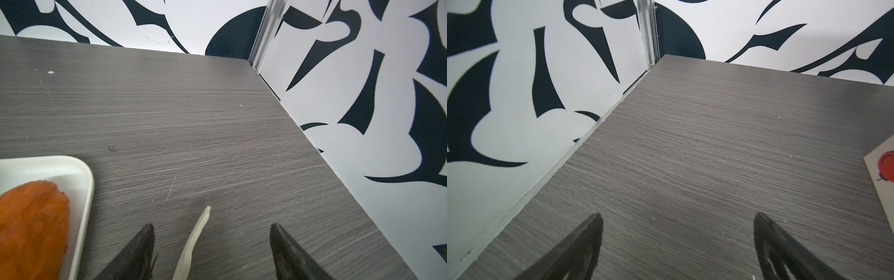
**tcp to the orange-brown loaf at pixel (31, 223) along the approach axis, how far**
0.8 centimetres.

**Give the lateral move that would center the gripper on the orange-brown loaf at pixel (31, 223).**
11.7 centimetres left.

